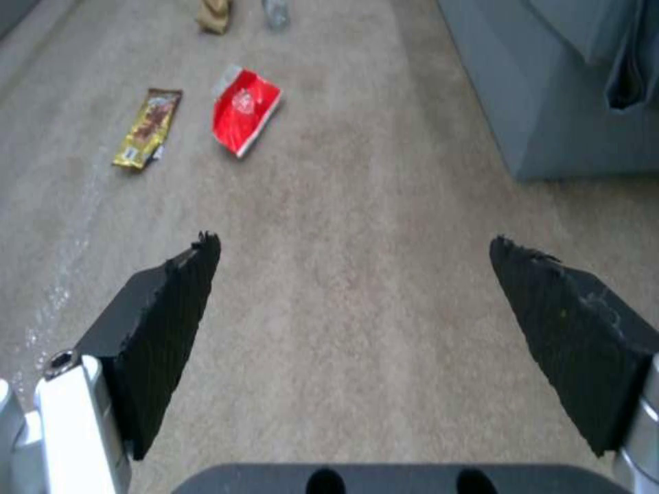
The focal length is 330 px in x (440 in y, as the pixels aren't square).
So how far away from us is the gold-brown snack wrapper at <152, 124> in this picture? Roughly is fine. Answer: 66 centimetres.
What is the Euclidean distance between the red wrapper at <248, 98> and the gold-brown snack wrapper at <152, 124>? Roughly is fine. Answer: 20 centimetres.
